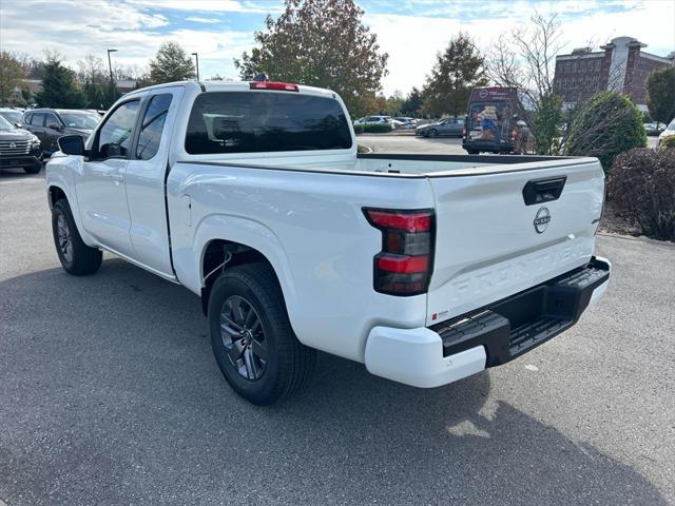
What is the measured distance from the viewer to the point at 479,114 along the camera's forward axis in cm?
2083

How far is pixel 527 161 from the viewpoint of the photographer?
3.47 m

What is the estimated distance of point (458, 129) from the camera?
125ft

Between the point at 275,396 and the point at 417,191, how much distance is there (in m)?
1.54

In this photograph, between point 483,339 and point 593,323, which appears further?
point 593,323

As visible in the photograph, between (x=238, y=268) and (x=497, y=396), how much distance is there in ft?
6.00

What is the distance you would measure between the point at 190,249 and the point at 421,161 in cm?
205

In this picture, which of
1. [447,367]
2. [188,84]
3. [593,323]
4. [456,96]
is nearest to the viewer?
[447,367]

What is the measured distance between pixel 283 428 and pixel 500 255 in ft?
5.12

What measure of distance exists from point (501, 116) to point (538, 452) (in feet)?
64.1

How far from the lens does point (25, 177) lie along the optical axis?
566 inches

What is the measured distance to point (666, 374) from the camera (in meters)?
3.63

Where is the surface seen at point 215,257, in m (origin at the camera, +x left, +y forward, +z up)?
(0.83, 3.58, -0.03)

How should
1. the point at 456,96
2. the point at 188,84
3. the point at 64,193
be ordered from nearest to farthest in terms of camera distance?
the point at 188,84 → the point at 64,193 → the point at 456,96

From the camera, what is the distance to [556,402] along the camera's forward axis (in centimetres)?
329

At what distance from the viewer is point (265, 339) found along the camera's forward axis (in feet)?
9.85

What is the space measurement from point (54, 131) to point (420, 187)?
55.8ft

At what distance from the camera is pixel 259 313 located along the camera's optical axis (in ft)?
9.70

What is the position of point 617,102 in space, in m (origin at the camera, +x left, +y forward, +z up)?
(-5.28, 9.87, 2.83)

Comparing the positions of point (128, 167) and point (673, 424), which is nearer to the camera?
point (673, 424)

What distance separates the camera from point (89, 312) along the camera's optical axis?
475 cm

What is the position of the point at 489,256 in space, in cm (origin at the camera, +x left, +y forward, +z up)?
(-75, 257, -2)

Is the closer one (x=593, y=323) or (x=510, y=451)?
(x=510, y=451)
